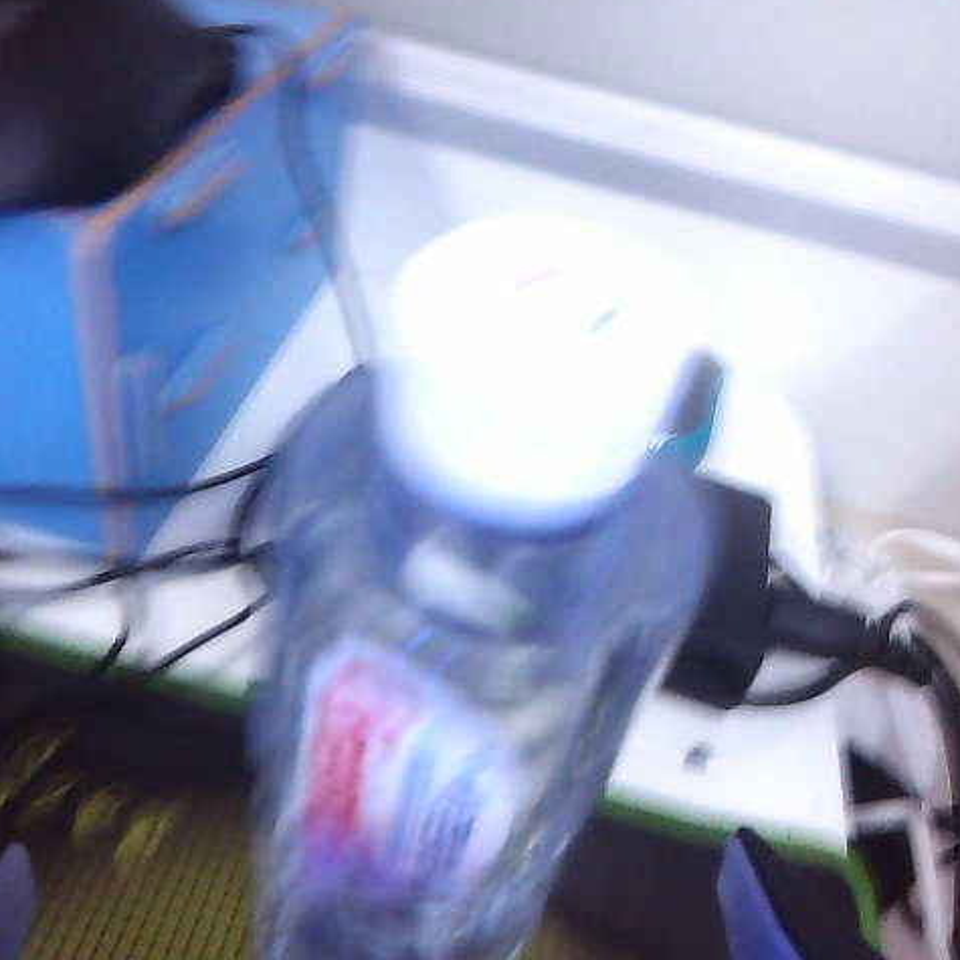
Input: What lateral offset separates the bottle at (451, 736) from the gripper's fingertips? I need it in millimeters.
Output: right: 7 mm
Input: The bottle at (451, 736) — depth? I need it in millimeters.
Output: roughly 110 mm
